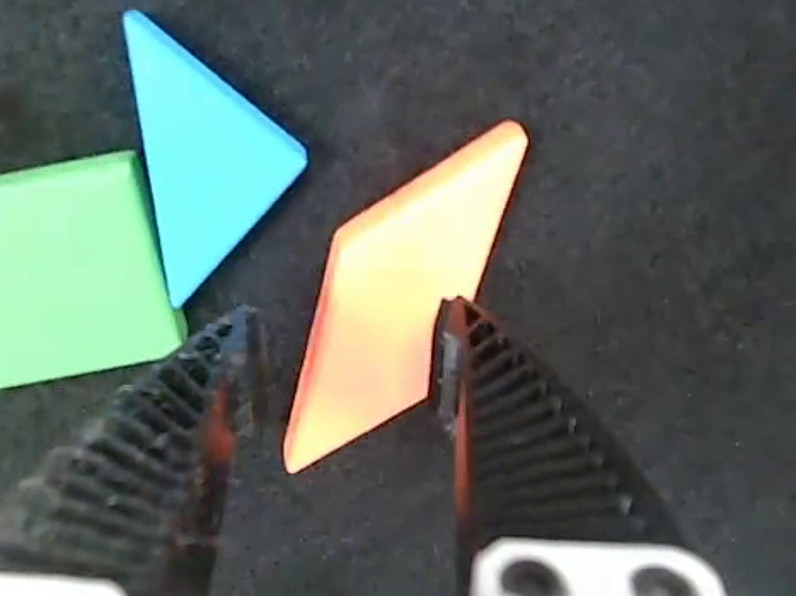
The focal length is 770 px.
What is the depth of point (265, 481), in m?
0.16
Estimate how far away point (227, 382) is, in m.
0.11
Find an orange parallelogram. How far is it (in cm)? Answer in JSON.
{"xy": [415, 251], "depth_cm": 13.2}
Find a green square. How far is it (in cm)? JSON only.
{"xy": [43, 254], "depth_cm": 12.5}
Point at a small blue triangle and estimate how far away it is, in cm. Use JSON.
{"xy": [222, 160], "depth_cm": 12.0}
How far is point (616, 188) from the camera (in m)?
0.14
